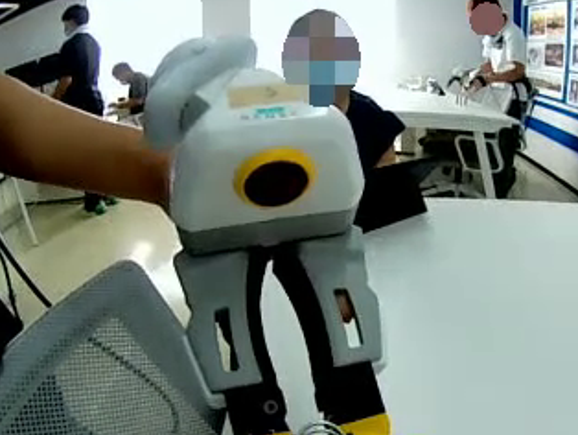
How far is pixel <566, 45> from where the picture was taken?
A) 5.03 metres
B) 2.74 metres
C) 1.50 metres
B

is pixel <439, 220> further away than 0.3 metres from cam
A) No
B) Yes
B

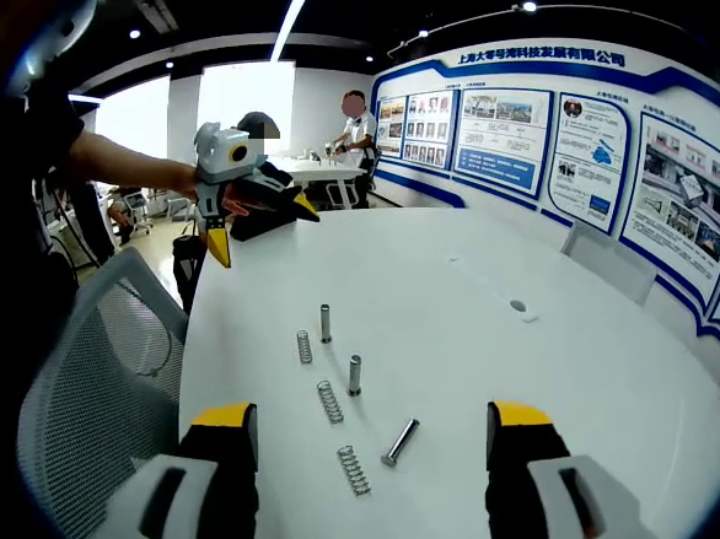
How far is the spring @ <354, 470> from where the picture was taken?
A) 0.07 metres
B) 0.12 metres
C) 0.19 metres
C

is pixel <317, 301> further away than 0.7 metres from cam
A) Yes
B) No
B

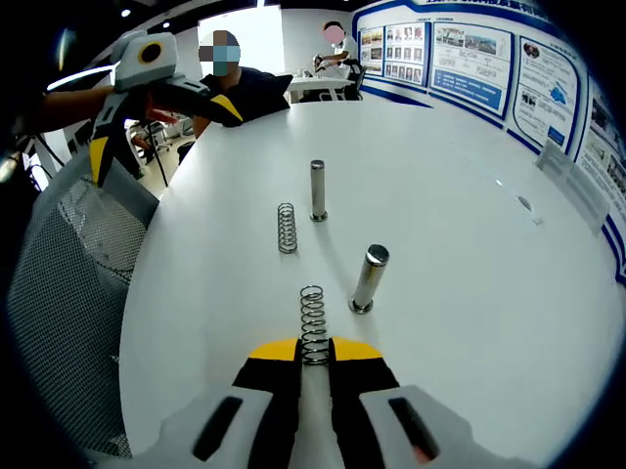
How far is the white tabletop @ <469, 243> from where the picture was taken?
A) 0.28 metres
B) 0.17 metres
B

is the upright steel pin @ <369, 279> further away than 0.05 metres from cam
A) No
B) Yes
B

